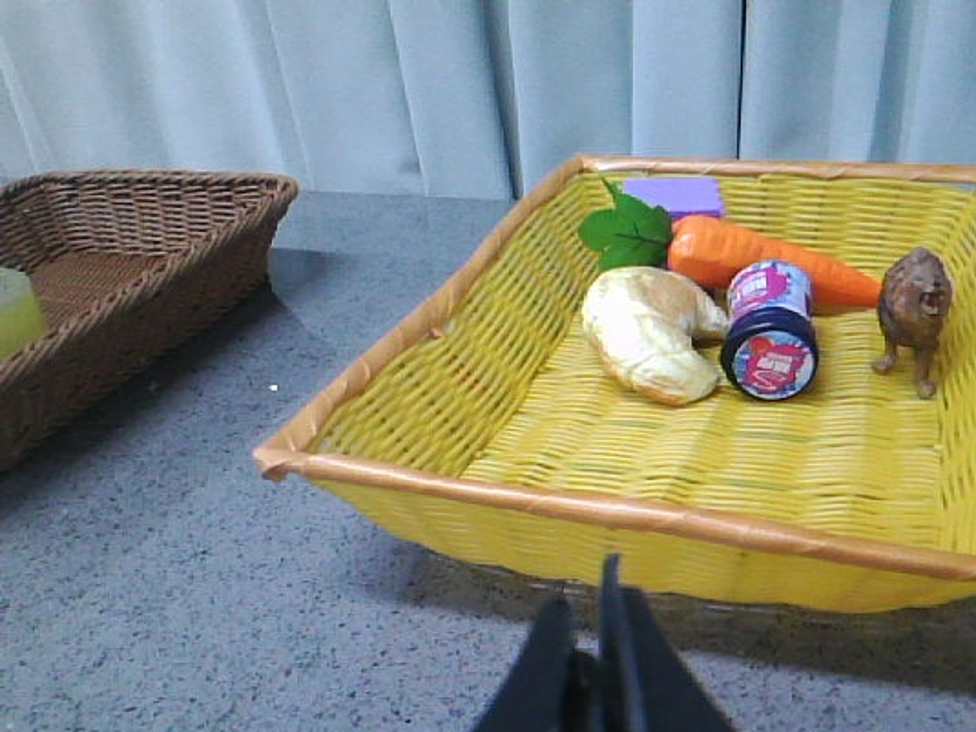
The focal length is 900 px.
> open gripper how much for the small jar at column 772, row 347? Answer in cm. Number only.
4.2
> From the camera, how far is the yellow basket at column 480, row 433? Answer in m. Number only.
0.447
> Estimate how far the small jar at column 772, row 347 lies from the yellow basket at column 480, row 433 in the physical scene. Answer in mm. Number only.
153
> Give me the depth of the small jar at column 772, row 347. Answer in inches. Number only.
17.8
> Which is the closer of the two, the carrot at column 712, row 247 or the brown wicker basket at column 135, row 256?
carrot
